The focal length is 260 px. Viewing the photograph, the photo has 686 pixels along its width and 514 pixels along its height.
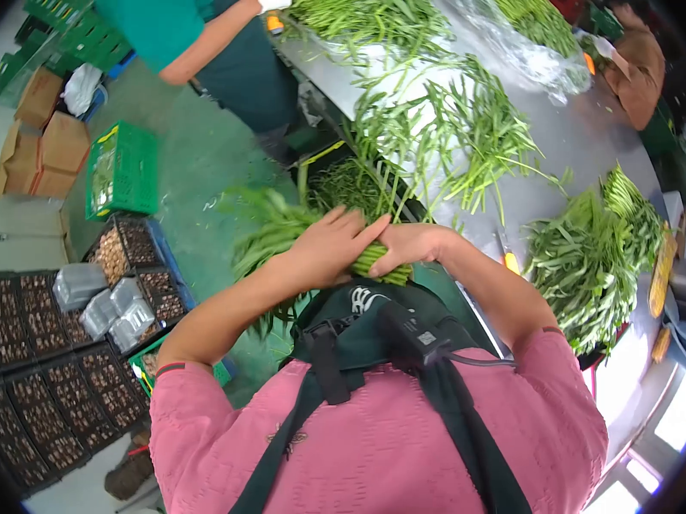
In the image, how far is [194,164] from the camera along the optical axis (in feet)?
4.851

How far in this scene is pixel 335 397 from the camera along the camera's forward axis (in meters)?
0.209

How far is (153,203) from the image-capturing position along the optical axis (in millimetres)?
1499

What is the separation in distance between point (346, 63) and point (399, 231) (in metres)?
0.483

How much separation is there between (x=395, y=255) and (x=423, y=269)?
99.9cm

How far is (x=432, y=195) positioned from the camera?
549 millimetres

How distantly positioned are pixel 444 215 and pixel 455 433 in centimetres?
47.1

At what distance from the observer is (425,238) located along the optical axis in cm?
37.9

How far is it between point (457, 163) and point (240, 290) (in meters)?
0.528

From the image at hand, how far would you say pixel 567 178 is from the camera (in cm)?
49.9

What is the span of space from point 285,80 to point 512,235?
33.22 inches

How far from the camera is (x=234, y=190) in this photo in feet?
4.760

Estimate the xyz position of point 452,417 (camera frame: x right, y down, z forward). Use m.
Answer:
(0.088, 0.127, 0.167)

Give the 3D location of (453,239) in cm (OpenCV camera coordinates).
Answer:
(16.6, -2.5, 37.3)

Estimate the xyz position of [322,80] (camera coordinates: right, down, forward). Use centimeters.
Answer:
(-5.5, -51.5, 64.2)

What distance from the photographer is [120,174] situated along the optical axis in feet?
3.807

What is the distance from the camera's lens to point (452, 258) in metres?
0.383

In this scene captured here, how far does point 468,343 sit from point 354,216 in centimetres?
28.3
